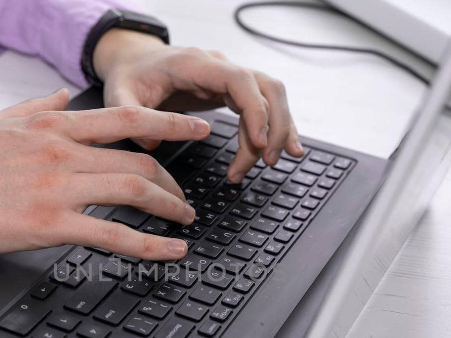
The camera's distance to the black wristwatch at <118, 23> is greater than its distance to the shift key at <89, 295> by 0.27 m.
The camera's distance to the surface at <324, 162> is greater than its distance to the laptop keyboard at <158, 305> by 0.17 m.
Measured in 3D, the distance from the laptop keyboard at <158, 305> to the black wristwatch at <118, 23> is 0.35 m.
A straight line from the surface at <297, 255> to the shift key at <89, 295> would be 0.14 m long.
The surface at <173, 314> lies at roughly 0.66 m from the camera.
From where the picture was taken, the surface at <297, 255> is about 0.73 m away.
